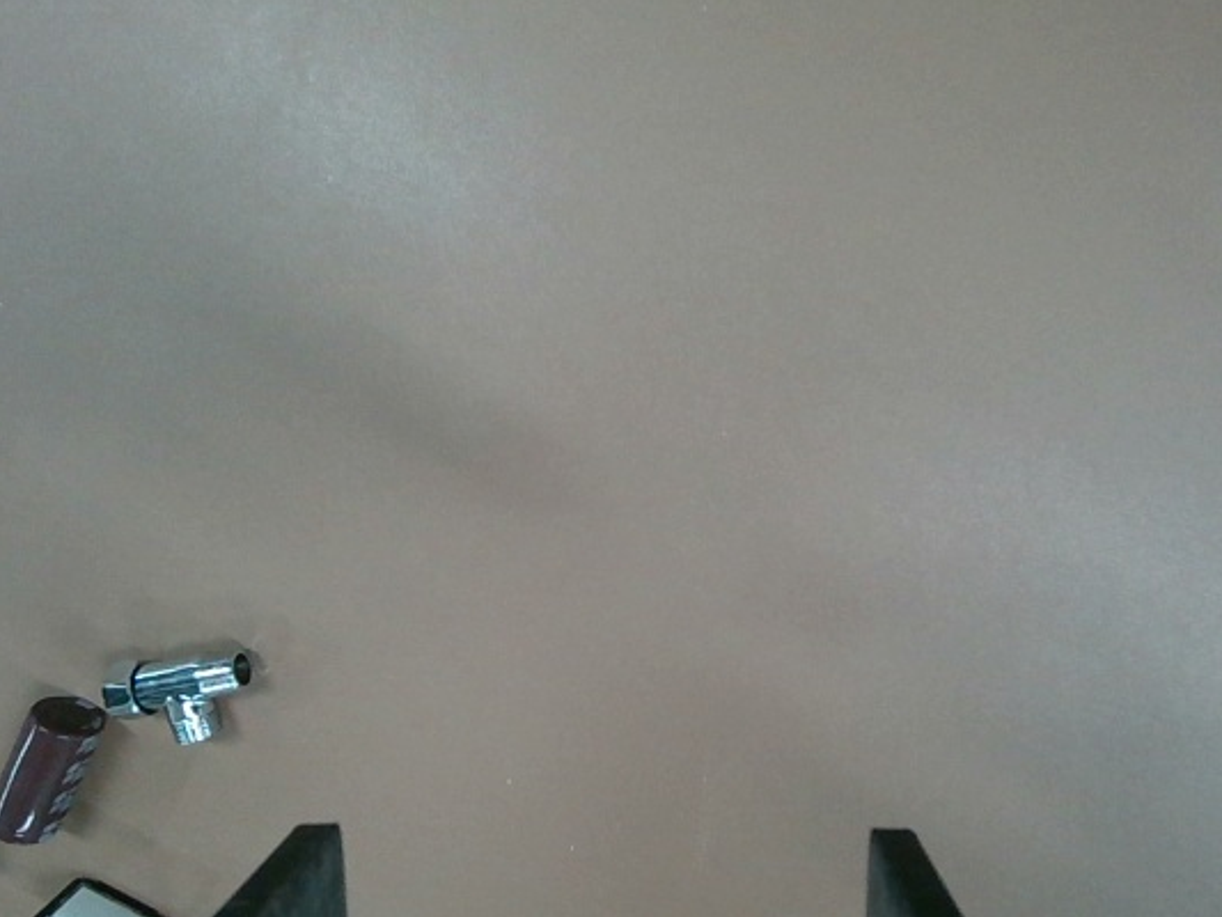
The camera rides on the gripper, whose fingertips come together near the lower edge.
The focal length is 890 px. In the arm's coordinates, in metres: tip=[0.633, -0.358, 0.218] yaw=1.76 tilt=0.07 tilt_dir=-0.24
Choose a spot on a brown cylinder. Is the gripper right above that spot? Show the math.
Brown cylinder: at (53, 748)
Where the gripper would land: (652, 606)
Error right in the picture ≈ -0.261 m
Error up in the picture ≈ -0.056 m
Picture right, in the arm's axes = (cos(yaw), sin(yaw)) = (cos(1.76), sin(1.76)) = (-0.188, 0.982)
Picture up, in the arm's axes = (-sin(yaw), cos(yaw)) = (-0.982, -0.188)
Move = error right · picture right + error up · picture up = -0.261 · (-0.188, 0.982) + (-0.056) · (-0.982, -0.188) = (0.104, -0.246) m
Target = tip + move = (0.633, -0.358) + (0.104, -0.246) = (0.737, -0.604) m
Length of the move = √(0.104² + (-0.246)²) = 0.267 m
Lined up (within 0.02 m)? 0.267 ≥ 0.02, so no
